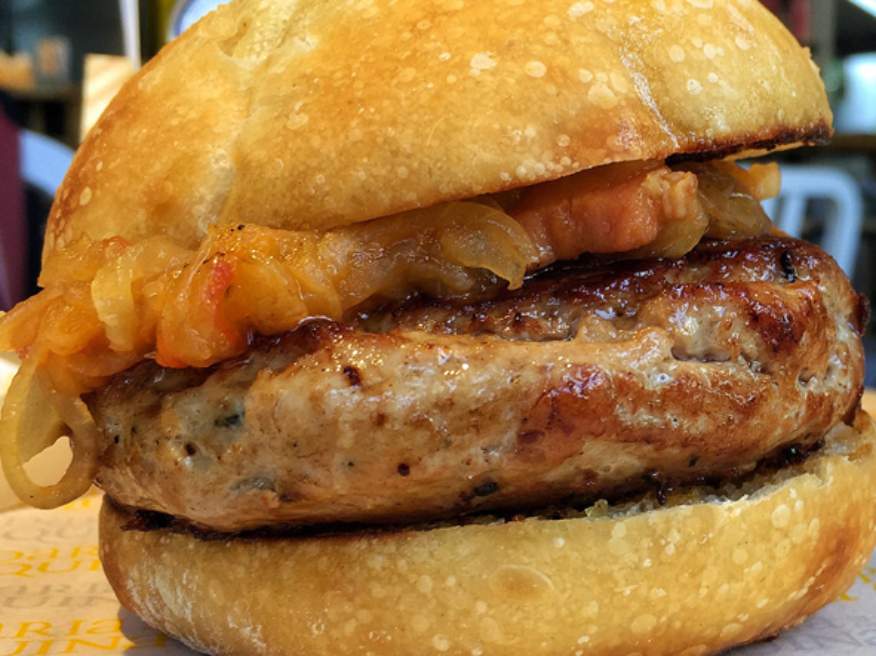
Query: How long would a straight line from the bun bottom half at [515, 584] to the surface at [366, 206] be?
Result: Around 52 mm.
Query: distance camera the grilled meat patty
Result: About 225 mm from the camera.
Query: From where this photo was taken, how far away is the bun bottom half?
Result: I'd say 229 mm.
